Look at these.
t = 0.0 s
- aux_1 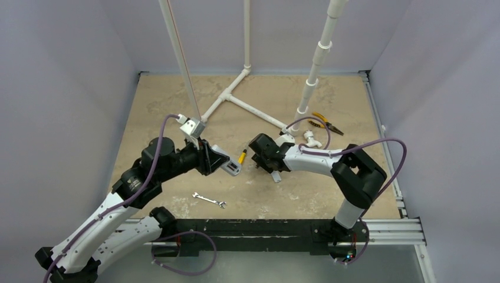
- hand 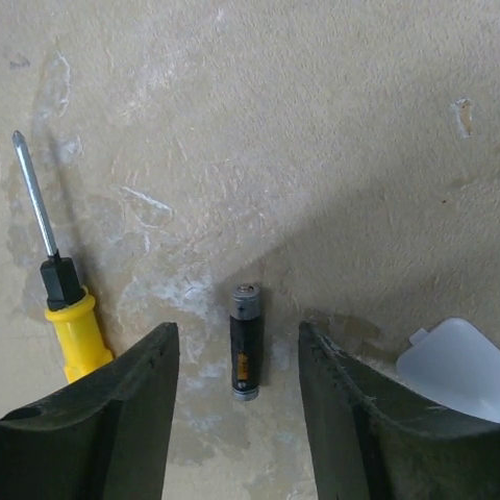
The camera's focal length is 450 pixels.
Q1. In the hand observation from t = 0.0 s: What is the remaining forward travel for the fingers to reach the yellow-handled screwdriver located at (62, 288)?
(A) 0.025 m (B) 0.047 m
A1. A

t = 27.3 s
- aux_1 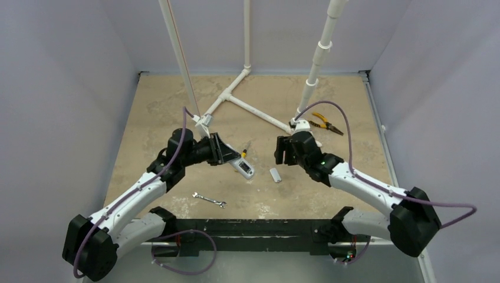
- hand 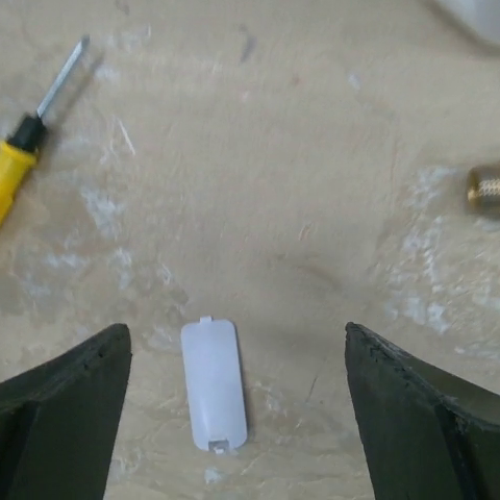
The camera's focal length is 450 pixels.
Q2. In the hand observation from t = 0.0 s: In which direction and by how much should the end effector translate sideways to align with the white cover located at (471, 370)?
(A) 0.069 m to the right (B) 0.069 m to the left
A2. A

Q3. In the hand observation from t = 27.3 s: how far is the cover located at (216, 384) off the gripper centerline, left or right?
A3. 0.011 m to the left

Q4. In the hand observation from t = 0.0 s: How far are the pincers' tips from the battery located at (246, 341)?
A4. 0.007 m

